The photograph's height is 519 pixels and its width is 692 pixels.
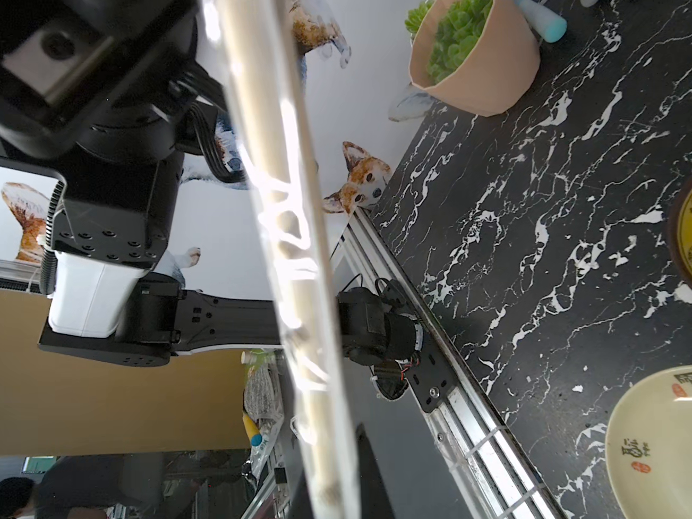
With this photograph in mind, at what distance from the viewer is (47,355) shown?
0.828 m

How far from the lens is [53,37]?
2.73 inches

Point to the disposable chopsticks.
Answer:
(249, 92)

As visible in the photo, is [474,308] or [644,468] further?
[474,308]

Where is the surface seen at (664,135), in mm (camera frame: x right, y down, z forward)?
(299, -109, 332)

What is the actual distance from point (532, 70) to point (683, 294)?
29.9 centimetres

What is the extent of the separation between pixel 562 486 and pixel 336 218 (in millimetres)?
559

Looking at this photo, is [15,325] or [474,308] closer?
[474,308]

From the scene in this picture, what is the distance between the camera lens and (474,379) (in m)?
0.467

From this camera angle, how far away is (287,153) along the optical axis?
0.182 feet

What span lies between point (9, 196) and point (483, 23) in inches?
27.62

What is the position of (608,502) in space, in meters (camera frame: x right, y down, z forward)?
(0.231, 0.198, 0.318)

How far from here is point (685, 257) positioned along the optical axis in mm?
293

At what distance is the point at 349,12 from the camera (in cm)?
54.7

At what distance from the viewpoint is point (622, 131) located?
0.363 m

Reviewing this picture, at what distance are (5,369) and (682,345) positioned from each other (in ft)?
3.890

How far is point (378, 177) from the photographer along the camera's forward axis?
73.9 centimetres
